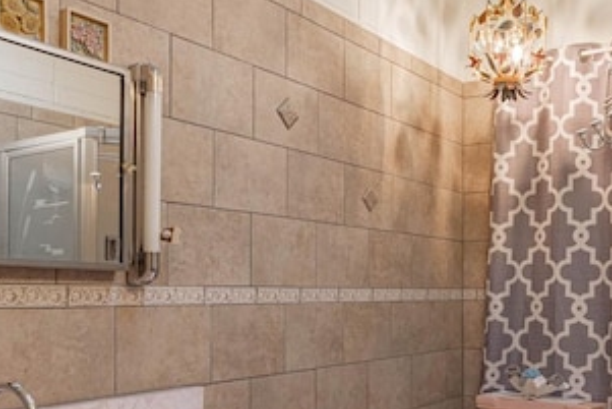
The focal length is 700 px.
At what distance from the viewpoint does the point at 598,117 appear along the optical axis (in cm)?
293

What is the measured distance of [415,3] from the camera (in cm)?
320

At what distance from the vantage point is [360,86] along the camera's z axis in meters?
2.81

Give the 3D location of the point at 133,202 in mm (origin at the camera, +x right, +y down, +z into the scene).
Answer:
(-432, 3, 1915)

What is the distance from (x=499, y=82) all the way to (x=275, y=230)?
1174mm

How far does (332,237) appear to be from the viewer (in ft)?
8.57

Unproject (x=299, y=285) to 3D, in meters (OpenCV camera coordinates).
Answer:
(-0.02, 0.29, 2.45)

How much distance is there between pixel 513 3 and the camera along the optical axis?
2.90 metres

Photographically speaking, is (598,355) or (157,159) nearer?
(157,159)

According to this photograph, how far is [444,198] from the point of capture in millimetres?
3266

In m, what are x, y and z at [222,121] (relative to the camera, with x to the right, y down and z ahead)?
(-0.24, -0.24, 2.22)

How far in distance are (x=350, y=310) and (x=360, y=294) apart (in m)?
0.09

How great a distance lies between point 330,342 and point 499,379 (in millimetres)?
1005

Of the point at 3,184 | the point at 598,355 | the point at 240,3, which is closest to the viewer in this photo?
the point at 3,184

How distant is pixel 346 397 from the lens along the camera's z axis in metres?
2.60

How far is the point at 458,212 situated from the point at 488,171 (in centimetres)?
25

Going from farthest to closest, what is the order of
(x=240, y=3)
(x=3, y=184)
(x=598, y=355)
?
(x=598, y=355)
(x=240, y=3)
(x=3, y=184)

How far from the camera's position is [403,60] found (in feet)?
10.1

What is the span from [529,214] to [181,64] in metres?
1.74

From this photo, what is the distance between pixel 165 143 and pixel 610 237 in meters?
1.90

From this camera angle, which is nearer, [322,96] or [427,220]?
[322,96]

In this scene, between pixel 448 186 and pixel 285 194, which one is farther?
pixel 448 186

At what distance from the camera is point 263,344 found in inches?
90.2
